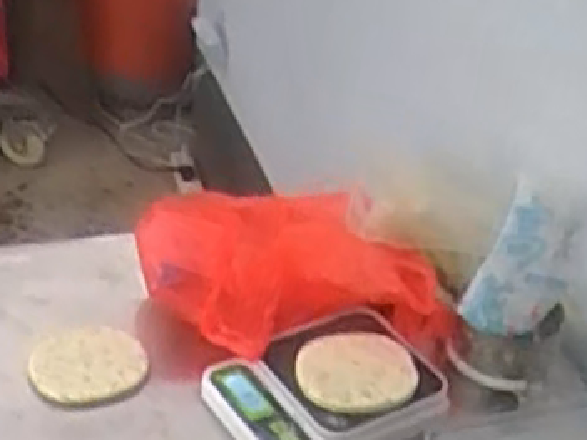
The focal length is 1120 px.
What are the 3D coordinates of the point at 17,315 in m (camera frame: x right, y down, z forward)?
(-0.280, 0.096, 1.121)

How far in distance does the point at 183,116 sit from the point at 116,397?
1.982 metres

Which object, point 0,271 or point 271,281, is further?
point 0,271

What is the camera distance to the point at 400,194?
116.8cm

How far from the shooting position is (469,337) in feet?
3.440

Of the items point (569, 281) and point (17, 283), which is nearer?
point (569, 281)

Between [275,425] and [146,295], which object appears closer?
[275,425]

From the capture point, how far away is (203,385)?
103.5 centimetres

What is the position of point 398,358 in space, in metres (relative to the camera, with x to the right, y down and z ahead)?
(0.099, 0.130, 1.045)

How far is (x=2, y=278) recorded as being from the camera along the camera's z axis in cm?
117.0

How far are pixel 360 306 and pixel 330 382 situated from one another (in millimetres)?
80

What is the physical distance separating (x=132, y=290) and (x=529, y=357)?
414 mm

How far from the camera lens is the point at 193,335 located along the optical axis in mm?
1099

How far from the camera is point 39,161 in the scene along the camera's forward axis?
2.914 m

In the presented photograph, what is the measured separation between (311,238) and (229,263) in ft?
0.278

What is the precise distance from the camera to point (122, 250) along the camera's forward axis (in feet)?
3.993

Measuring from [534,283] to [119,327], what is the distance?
0.413m

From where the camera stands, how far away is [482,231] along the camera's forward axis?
3.658 feet

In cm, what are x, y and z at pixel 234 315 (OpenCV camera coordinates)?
(-5.4, 8.8, 103.2)

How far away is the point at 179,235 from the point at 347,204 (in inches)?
7.07

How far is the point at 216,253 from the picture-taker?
110.7 cm
